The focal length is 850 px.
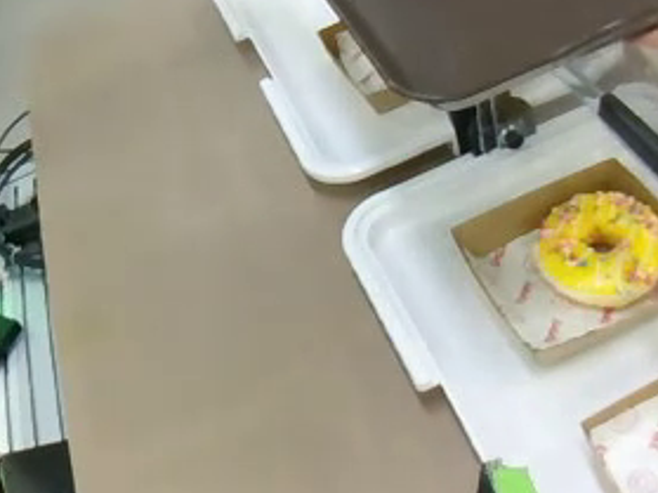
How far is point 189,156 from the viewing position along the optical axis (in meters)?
0.813

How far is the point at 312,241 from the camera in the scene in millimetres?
697

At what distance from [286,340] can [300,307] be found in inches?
1.22

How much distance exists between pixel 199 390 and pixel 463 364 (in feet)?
0.642

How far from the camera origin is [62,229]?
31.09 inches

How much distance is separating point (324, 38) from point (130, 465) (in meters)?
0.472

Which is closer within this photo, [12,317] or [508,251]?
[508,251]

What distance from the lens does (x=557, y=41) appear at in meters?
0.485

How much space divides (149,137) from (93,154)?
66 mm

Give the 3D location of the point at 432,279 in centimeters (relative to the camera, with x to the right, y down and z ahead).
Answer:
(7.7, 2.4, 62.5)

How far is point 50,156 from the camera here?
878mm

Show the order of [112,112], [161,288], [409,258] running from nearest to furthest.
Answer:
[409,258], [161,288], [112,112]

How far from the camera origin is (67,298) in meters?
0.725

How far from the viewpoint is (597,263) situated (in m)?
0.568

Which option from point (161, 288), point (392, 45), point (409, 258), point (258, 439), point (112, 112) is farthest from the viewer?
point (112, 112)

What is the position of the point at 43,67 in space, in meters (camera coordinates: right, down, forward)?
(-0.356, -0.228, 1.017)

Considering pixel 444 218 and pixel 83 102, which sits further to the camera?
pixel 83 102

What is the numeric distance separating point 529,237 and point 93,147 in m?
0.475

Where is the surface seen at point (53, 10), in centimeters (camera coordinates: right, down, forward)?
(-103.4, -90.7, 304.4)

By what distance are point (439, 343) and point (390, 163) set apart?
0.583 feet

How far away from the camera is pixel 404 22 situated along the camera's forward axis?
0.540 m

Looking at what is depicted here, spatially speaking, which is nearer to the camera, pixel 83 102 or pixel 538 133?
pixel 538 133

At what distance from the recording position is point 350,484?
21.30 inches
